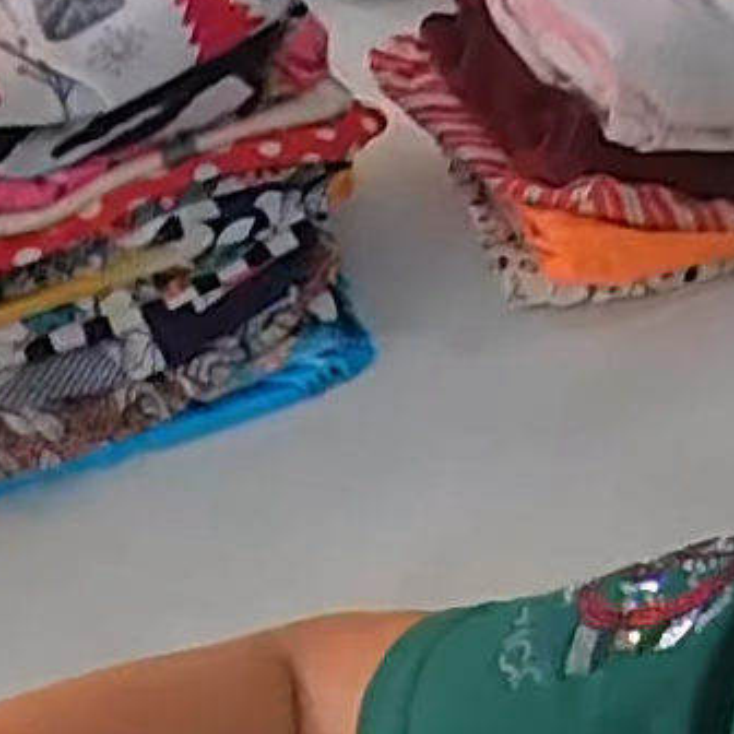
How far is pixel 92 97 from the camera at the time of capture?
0.504 m

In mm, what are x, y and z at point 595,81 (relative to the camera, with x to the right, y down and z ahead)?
(98, -123, 565)

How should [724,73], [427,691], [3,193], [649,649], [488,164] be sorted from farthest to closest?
1. [488,164]
2. [724,73]
3. [3,193]
4. [427,691]
5. [649,649]

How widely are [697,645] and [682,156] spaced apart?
1.113ft

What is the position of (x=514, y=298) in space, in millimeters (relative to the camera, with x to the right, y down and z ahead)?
(67, -31, 603)

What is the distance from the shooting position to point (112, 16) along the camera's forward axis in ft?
1.655

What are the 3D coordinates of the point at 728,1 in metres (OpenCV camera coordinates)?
(0.155, -0.157, 0.559)

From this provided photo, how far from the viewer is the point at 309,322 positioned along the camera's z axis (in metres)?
0.577

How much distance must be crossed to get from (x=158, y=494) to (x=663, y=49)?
0.279m

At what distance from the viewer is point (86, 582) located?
553mm

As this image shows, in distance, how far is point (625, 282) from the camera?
0.589 m

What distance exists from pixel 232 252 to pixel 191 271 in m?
0.019

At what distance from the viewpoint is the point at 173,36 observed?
508 mm

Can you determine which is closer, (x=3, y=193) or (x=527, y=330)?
(x=3, y=193)

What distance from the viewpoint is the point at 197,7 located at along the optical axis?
508mm

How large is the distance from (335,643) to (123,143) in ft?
0.728

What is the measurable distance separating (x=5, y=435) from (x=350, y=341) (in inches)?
5.88

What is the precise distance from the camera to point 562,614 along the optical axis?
0.329 metres

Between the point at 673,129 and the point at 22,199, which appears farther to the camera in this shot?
the point at 673,129

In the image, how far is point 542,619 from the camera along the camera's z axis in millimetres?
333

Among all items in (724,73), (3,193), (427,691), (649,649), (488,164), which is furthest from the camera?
(488,164)

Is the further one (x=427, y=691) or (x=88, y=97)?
(x=88, y=97)

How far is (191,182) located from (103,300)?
63 millimetres
